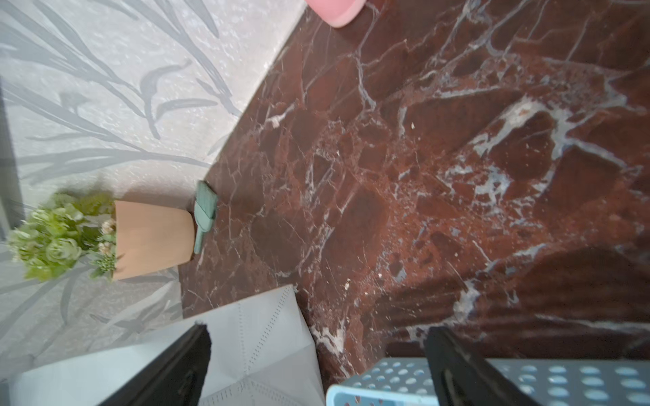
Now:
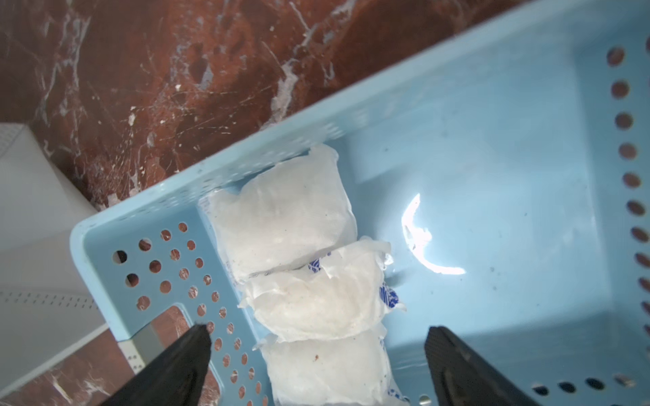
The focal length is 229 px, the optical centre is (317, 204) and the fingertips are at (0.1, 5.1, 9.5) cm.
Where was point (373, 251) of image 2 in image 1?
out of view
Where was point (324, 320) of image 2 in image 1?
out of view
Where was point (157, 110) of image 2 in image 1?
[364, 285]
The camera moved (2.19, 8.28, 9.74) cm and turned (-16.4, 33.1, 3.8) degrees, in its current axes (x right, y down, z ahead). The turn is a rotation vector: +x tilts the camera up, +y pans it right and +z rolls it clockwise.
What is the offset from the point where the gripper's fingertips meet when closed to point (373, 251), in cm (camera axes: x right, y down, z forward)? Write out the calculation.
Same point in image 1: out of view, so can't triangulate
Depth ~ 12.9 cm
Right of the camera ~ 3.2 cm
Down from the camera ~ 2.5 cm
From the fingertips = (right, down, depth) - fingertips = (3.2, 2.5, 12.9) - (0.1, 5.1, 9.5) = (3.1, -2.6, 3.4) cm
Would the fingertips close on that exact spot? no
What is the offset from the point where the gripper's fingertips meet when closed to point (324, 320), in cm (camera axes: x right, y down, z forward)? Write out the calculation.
Same point in image 1: out of view, so can't triangulate
Depth ~ 14.0 cm
Right of the camera ~ 0.4 cm
Down from the camera ~ 6.6 cm
From the fingertips = (right, down, depth) - fingertips = (0.4, 6.6, 14.0) - (0.1, 5.1, 9.5) = (0.3, 1.5, 4.5) cm
Would the fingertips close on that exact spot? no
